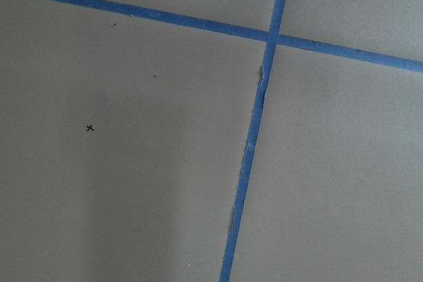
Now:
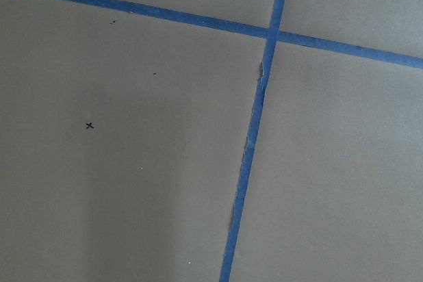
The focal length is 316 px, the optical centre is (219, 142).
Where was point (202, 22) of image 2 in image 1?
[203, 25]
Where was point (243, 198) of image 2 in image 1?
[243, 200]
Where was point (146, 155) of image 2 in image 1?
[146, 158]
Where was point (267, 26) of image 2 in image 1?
[268, 29]
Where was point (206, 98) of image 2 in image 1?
[206, 101]
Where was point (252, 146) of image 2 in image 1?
[252, 149]
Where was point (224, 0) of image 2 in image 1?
[224, 3]
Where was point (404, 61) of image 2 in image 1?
[404, 65]
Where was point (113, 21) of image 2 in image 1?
[114, 24]
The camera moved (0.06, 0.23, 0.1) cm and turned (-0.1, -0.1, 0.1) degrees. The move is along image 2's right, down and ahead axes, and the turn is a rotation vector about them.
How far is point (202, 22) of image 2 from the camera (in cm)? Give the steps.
Match in image 1: (203, 25)
Lens distortion: small
Corrected for the turn = (203, 25) rotated by (0.1, 0.1, -0.1) degrees = (203, 24)
Disparity in y = 24 - 22 = 2 px, too small to triangulate
Depth by eye ~ 31.7 cm
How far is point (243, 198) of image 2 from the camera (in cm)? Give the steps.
Match in image 1: (243, 200)
Lens distortion: small
Corrected for the turn = (243, 200) rotated by (0.1, 0.1, -0.1) degrees = (244, 199)
Disparity in x = 244 - 243 = 1 px, too small to triangulate
Depth by eye ~ 33.5 cm
